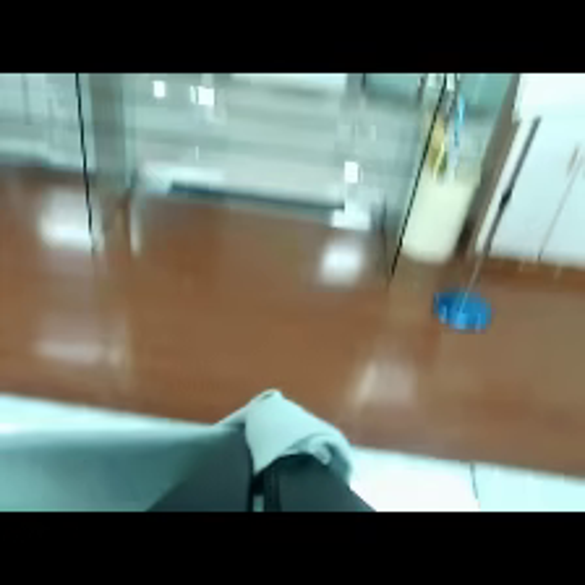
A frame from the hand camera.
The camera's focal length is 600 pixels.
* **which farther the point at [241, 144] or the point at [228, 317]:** point at [241, 144]
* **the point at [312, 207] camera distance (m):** 1.3
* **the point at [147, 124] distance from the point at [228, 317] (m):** 0.5
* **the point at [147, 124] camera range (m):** 1.3
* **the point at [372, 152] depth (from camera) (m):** 1.2
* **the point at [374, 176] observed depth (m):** 1.3
